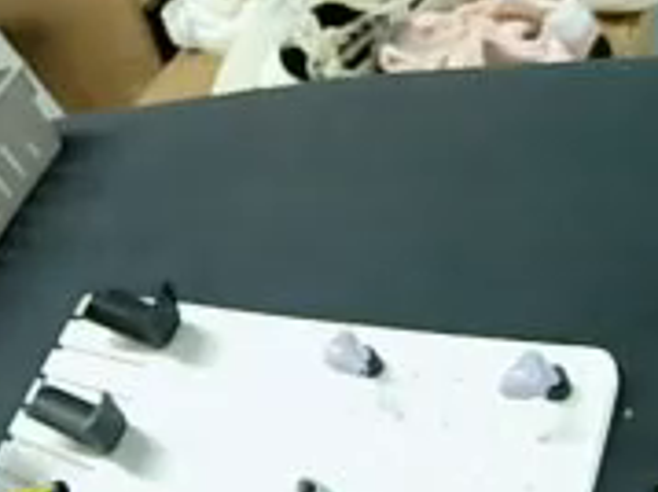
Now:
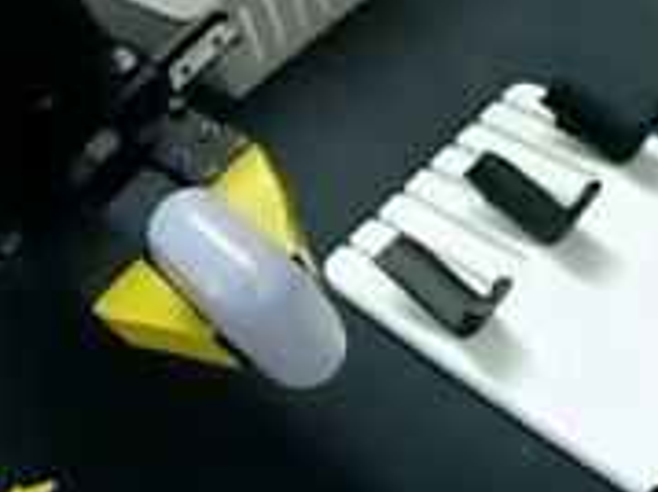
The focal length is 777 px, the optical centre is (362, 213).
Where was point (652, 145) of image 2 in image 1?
[191, 318]
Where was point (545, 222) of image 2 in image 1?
[95, 435]
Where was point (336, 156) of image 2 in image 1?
out of view
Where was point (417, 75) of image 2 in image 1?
[35, 298]
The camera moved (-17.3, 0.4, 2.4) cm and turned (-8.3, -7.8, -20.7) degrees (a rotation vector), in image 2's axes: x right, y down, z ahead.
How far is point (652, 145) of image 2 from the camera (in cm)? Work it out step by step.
Match in image 1: (191, 318)
Lens distortion: too large to triangulate
Depth ≈ 36.8 cm
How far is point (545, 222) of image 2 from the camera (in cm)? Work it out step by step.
Match in image 1: (95, 435)
Lens distortion: too large to triangulate
Depth ≈ 33.2 cm
